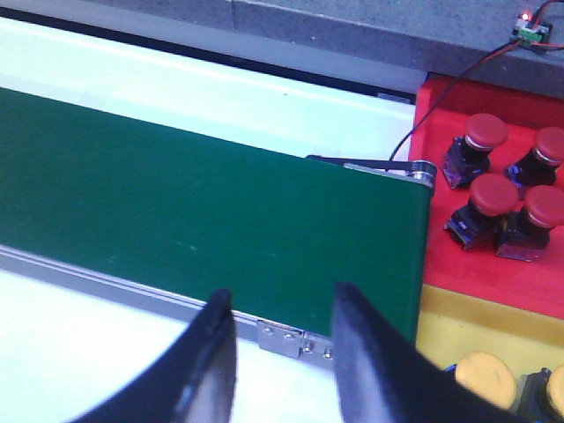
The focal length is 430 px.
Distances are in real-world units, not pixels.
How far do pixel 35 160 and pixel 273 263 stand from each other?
0.736 ft

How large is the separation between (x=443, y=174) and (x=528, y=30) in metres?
0.154

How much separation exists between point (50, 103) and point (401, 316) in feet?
1.180

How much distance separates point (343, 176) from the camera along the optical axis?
1.217 feet

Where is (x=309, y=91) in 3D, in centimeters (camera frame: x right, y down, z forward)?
(3.7, -13.2, 52.1)

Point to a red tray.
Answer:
[445, 237]

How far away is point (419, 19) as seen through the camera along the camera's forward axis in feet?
1.456

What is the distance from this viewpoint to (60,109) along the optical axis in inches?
15.92

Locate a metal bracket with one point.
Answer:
(291, 338)

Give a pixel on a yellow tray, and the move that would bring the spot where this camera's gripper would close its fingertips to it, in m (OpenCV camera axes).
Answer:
(467, 330), offset (0.157, 0.078, 0.255)

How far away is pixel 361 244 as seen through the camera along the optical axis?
13.35 inches

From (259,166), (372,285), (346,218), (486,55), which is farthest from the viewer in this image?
(486,55)

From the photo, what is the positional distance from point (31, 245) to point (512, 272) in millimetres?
407

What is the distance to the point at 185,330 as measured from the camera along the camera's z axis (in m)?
0.088

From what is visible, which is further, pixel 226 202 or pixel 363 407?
pixel 226 202

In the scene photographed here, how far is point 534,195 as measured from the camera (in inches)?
14.00

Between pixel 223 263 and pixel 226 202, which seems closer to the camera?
pixel 223 263

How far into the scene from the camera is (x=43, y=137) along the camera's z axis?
1.270ft

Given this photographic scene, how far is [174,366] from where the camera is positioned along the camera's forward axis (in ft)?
0.252

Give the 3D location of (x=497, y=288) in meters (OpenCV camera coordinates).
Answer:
(0.179, 0.071, 0.359)
